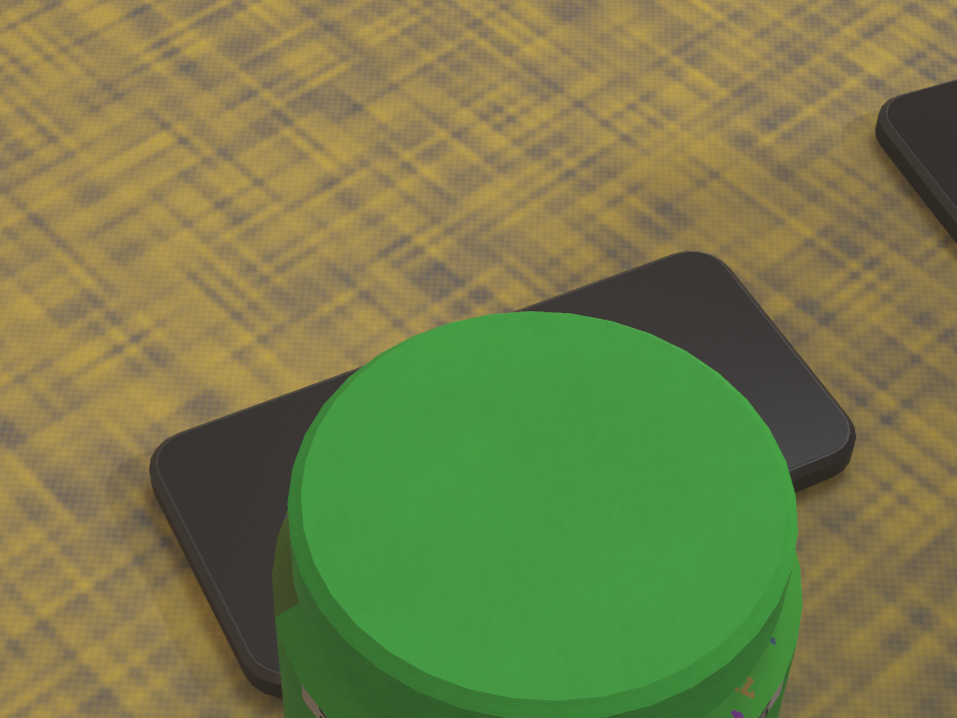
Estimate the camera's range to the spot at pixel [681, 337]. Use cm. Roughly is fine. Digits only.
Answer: 45
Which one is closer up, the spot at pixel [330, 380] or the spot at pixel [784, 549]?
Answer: spot at pixel [784, 549]
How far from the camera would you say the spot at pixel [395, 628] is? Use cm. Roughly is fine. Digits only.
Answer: 28
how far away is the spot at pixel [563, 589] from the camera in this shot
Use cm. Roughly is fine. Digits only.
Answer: 28
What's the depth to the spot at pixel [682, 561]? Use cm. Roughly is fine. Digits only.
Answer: 29
